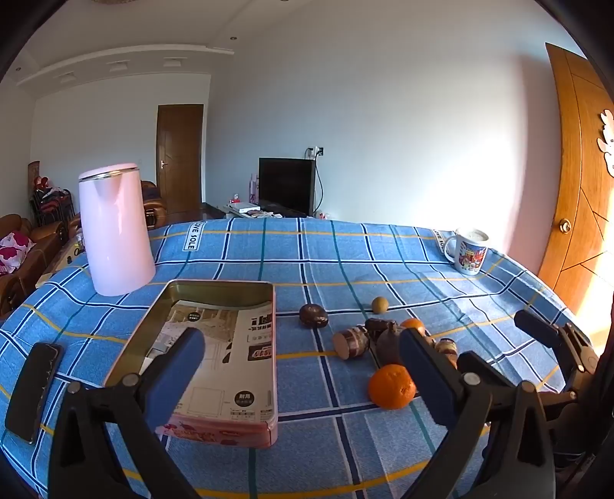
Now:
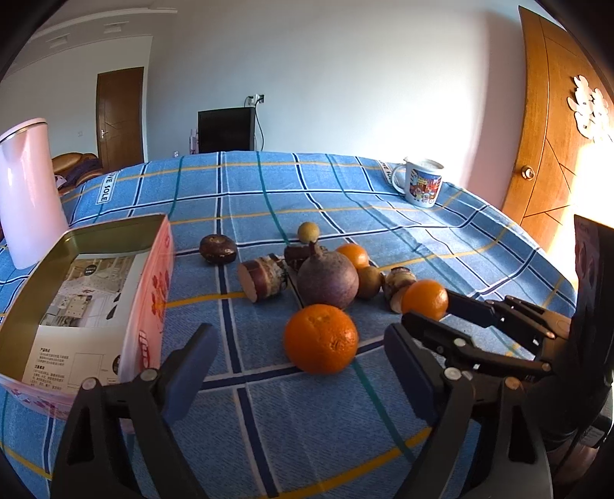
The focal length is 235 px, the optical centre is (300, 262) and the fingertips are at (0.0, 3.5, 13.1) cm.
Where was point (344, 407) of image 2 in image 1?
[403, 430]
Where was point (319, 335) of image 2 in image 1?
[394, 385]
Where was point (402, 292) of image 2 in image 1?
[444, 357]
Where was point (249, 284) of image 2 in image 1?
[344, 348]
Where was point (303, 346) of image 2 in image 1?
[382, 391]
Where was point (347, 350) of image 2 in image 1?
[410, 394]
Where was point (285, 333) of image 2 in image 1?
[370, 383]
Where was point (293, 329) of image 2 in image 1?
[377, 381]
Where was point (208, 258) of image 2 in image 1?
[307, 323]
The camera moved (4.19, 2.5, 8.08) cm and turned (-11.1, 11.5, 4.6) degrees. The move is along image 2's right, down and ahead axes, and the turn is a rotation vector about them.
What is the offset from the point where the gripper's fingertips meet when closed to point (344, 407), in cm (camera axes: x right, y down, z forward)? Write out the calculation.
Match in image 1: (403, 430)
Lens distortion: too large to triangulate
Depth ~ 12.1 cm
Right of the camera ~ 2.7 cm
Down from the camera ~ 8.7 cm
From the fingertips = (right, down, depth) - fingertips = (2.7, 8.7, 12.1) - (0.0, 3.5, 13.1) = (2.7, 5.2, -1.0) cm
Would the fingertips close on that exact spot? no
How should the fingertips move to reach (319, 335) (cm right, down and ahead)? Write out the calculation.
Match in image 1: (394, 385)
Lens distortion: too large to triangulate
Depth ~ 12.9 cm
Right of the camera = (x - centre x) * depth / focal length = (319 - 300) * 12.9 / 235 = 1.0 cm
Down from the camera = (y - centre y) * depth / focal length = (335 - 262) * 12.9 / 235 = 4.0 cm
From the fingertips = (right, down, depth) - fingertips = (1.0, 4.0, 12.9) - (0.0, 3.5, 13.1) = (1.0, 0.5, -0.2) cm
Would the fingertips close on that exact spot? yes
